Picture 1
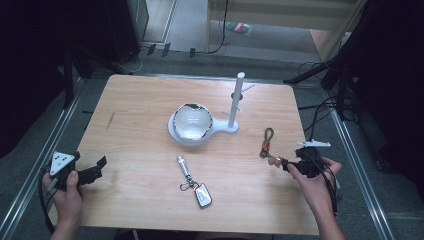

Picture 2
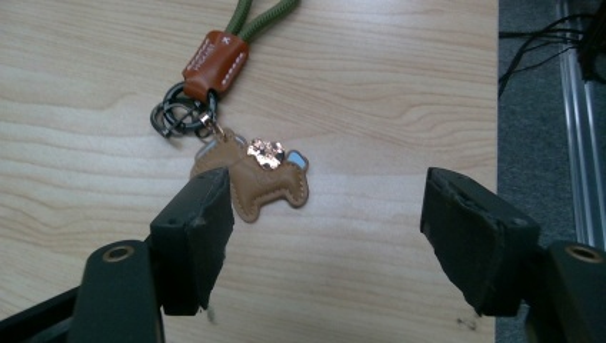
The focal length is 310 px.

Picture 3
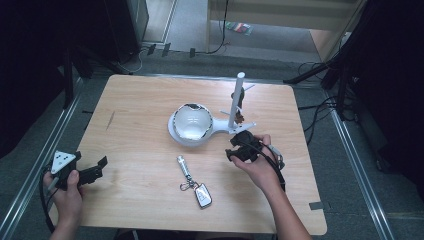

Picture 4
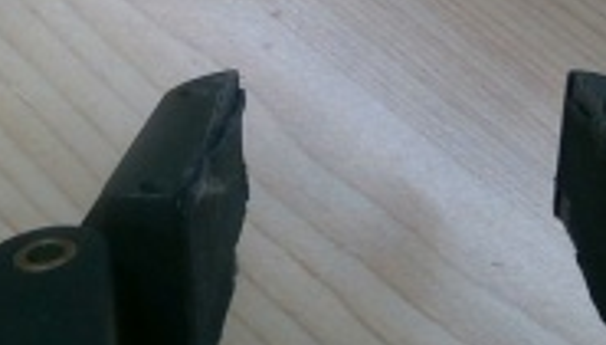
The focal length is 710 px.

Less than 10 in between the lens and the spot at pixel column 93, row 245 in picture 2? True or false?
true
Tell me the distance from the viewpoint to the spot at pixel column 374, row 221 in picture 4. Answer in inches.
From the lens, the spot at pixel column 374, row 221 in picture 4 is about 6.1 in away.
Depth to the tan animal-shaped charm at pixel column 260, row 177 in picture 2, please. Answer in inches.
The tan animal-shaped charm at pixel column 260, row 177 in picture 2 appears at a camera distance of 5.8 in.
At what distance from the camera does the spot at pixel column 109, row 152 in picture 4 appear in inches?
The range from the camera to the spot at pixel column 109, row 152 in picture 4 is 6.2 in.
